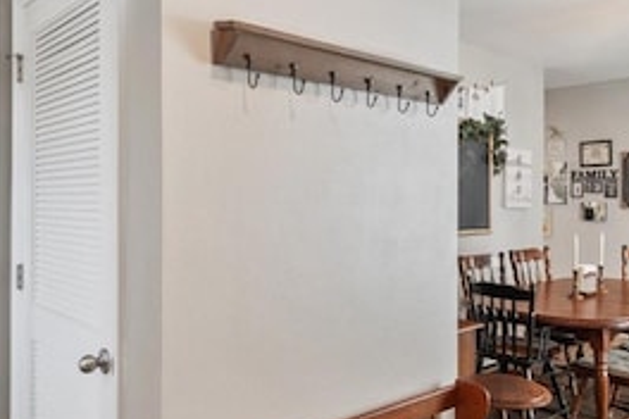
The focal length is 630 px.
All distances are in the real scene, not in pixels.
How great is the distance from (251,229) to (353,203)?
36 centimetres

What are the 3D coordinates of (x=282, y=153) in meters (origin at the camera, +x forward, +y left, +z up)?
(1.62, 0.08, 0.15)

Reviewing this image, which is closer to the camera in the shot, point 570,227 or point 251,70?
point 251,70

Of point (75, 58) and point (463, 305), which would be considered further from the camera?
point (463, 305)

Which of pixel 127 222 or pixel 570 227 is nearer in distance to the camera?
pixel 127 222

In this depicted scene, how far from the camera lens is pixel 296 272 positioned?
5.43 ft

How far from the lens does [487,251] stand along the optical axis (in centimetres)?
477

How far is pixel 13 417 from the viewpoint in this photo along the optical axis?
7.48 feet

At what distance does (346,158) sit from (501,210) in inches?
136

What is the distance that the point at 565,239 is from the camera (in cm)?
631

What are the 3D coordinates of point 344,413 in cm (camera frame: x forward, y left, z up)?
(178, -9, -57)

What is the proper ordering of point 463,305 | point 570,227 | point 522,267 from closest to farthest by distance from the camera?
point 463,305 < point 522,267 < point 570,227

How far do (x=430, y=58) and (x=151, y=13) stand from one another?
0.94m

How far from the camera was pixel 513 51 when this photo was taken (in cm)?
489

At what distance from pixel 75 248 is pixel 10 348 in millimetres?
678

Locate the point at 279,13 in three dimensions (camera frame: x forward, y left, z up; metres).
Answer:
(1.62, 0.08, 0.51)

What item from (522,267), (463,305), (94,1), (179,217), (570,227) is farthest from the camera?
(570,227)

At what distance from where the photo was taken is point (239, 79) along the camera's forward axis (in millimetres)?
1539

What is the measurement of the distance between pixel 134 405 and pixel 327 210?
69 centimetres

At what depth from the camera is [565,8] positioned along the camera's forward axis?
3.84 m

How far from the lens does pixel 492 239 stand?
4809mm

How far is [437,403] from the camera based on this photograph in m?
2.00

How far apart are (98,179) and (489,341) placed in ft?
8.49
